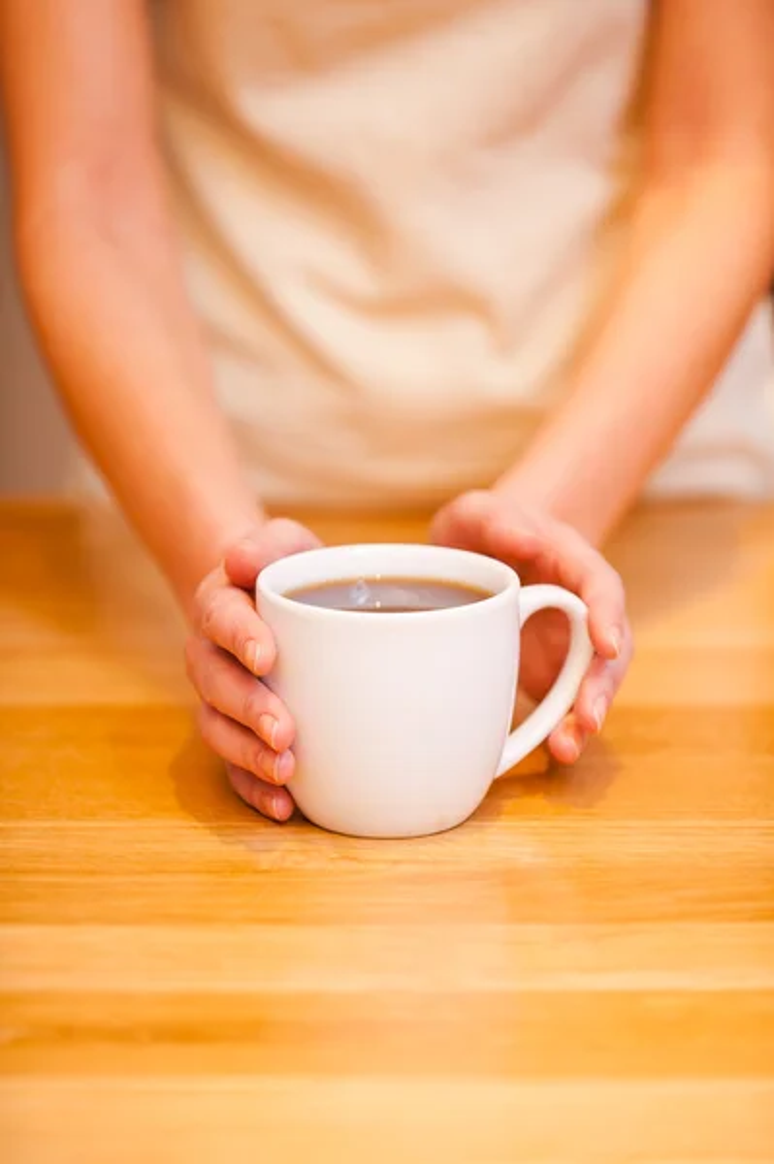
<question>Give me the depth of the white ceramic mug at (406, 685).
[A] 0.523 m [B] 0.768 m [C] 1.129 m [D] 1.658 m</question>
<answer>[B]</answer>
<question>the camera and the surface at (615, 361) more than 1.9 m apart?
[A] Yes [B] No</question>
<answer>[B]</answer>
<question>Find the distance between the surface at (546, 771) and the camera.
[A] 0.222 m [B] 0.436 m [C] 0.113 m [D] 0.857 m</question>
<answer>[D]</answer>
<question>What's the depth to the surface at (369, 932)?
[A] 0.355 m [B] 0.737 m</question>
<answer>[B]</answer>
<question>Find the depth of the surface at (402, 14).
[A] 1.994 m [B] 1.092 m</question>
<answer>[B]</answer>
<question>Length of the straight line joining the surface at (546, 771) and the white ceramic mug at (406, 685)?
[A] 0.109 m [B] 0.174 m [C] 0.277 m</question>
<answer>[A]</answer>
<question>Let me check the distance from the surface at (369, 932) to the surface at (615, 361).
[A] 0.202 m [B] 0.621 m [C] 0.115 m [D] 0.354 m</question>
<answer>[D]</answer>
